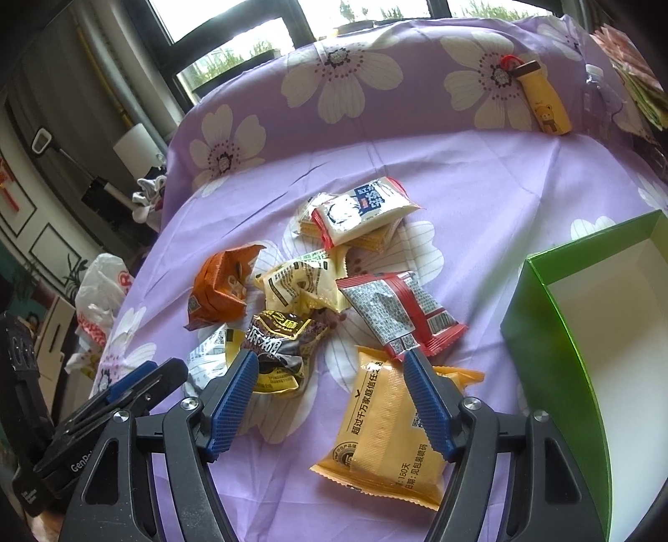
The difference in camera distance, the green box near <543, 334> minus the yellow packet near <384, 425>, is -3 centimetres.
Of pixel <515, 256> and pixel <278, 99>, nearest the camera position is pixel <515, 256>.
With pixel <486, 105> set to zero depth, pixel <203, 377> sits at -15 centimetres.
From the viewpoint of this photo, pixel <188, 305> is 22 centimetres away.
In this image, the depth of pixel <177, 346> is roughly 24 centimetres.
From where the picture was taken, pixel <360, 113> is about 38 centimetres away.
